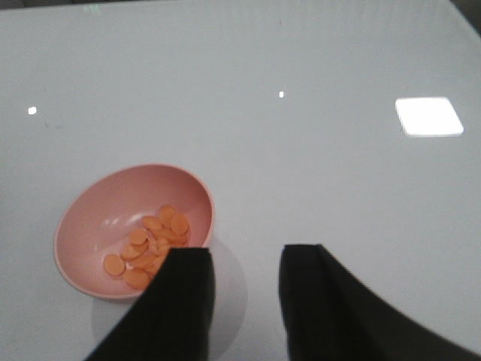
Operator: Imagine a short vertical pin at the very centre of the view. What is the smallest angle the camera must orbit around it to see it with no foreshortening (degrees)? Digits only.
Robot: 49
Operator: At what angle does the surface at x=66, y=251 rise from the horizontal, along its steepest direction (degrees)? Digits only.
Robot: 74
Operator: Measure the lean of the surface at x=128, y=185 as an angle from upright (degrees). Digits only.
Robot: 16
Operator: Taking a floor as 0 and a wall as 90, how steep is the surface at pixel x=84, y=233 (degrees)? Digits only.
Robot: 69
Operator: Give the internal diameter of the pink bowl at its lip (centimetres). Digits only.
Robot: 12.4
